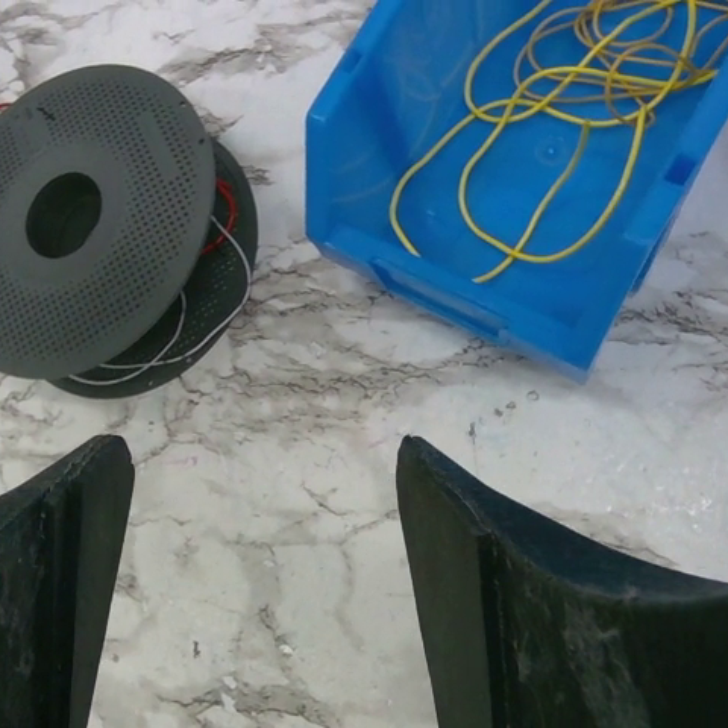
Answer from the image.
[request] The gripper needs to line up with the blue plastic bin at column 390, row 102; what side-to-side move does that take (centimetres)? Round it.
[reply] Best guess: 6 centimetres right.
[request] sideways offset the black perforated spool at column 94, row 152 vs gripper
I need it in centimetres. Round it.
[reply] Should be 11 centimetres left.
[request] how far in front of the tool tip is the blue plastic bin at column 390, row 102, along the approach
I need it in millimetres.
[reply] Still 224 millimetres.
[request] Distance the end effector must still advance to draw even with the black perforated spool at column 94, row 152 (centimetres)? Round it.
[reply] 27 centimetres ahead.
